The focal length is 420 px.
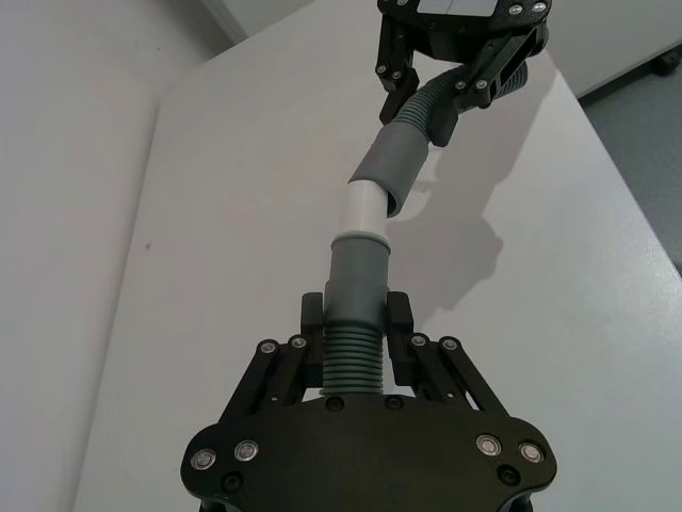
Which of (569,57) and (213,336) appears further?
(569,57)

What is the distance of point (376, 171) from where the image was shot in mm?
190

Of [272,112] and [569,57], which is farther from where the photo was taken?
[569,57]

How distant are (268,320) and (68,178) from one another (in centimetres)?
34.6

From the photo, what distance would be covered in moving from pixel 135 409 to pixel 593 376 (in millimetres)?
389

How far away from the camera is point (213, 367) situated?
383 millimetres

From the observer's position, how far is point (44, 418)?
39.9 centimetres

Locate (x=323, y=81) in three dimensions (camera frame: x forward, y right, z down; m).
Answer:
(0.515, -0.020, -0.217)

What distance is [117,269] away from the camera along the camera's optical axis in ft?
1.820

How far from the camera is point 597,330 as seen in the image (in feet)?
0.825

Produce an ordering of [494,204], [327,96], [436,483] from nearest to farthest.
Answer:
[436,483], [494,204], [327,96]

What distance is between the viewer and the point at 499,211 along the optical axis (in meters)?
0.319

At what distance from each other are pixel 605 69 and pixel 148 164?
1155 millimetres

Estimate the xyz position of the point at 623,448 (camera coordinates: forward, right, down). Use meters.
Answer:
(0.219, 0.150, 0.101)

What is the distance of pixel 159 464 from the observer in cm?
35.5

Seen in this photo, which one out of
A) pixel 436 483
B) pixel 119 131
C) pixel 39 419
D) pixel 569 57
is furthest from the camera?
pixel 569 57

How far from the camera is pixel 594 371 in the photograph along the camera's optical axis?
0.242m

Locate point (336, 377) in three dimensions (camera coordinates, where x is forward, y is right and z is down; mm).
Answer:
(156, -1, 44)

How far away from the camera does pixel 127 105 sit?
0.644 m

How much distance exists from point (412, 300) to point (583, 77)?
111.7 cm

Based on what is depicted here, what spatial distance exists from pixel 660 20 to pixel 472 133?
103.2 centimetres

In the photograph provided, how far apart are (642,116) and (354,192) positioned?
51.02 inches

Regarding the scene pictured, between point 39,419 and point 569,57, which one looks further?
point 569,57
